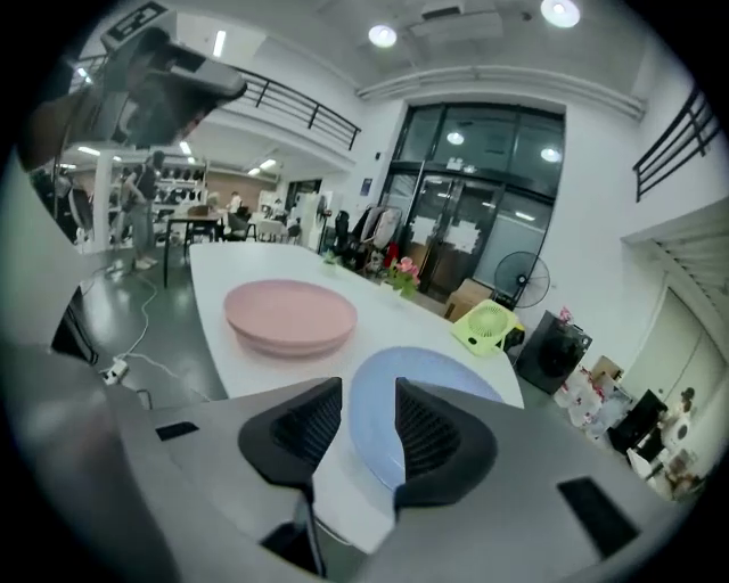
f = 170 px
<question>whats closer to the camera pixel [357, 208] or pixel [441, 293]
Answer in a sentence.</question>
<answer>Pretty sure it's pixel [441, 293].</answer>
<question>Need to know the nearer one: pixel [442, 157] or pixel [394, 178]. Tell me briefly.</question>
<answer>Pixel [442, 157], by the look of it.</answer>
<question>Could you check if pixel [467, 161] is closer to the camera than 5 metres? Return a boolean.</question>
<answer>True</answer>
